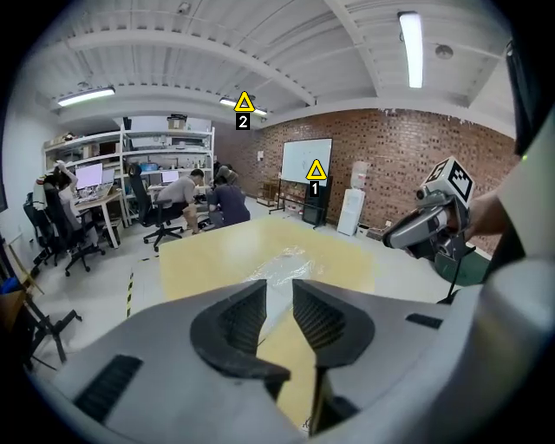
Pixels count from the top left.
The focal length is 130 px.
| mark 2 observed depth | 2.6 m |
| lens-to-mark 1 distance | 2.3 m |
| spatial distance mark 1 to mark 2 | 2.6 m |
